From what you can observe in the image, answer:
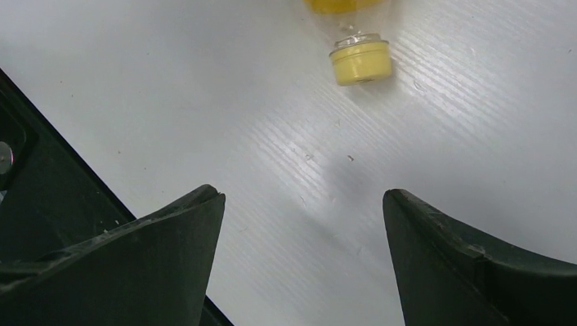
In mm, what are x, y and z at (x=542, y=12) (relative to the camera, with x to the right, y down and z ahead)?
(130, -77, 169)

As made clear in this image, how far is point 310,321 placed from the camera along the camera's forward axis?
0.747 ft

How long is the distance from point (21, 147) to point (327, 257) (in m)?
0.287

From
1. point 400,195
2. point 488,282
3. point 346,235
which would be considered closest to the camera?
point 488,282

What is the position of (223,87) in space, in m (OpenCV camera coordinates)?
(-0.045, -0.052, 0.245)

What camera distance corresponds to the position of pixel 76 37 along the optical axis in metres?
0.300

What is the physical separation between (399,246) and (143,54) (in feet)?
0.781

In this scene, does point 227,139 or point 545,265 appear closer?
point 545,265

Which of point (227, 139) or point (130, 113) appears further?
point (130, 113)

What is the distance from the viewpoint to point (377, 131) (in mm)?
205

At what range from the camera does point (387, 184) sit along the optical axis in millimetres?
204

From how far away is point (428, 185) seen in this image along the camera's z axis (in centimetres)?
19.5

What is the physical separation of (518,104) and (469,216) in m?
0.065

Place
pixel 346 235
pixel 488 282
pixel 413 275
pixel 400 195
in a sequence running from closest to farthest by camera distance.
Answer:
pixel 488 282
pixel 413 275
pixel 400 195
pixel 346 235

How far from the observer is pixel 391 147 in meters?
0.202

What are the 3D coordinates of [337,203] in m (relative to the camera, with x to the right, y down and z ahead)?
(0.031, 0.025, 0.217)

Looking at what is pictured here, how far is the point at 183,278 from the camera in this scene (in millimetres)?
105

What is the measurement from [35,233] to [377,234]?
30.3 centimetres

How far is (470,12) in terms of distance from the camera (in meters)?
0.182

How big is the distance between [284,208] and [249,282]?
0.191 ft

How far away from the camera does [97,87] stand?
0.293 metres

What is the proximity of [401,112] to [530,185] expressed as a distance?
7.7 centimetres

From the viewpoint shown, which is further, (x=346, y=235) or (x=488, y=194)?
(x=346, y=235)
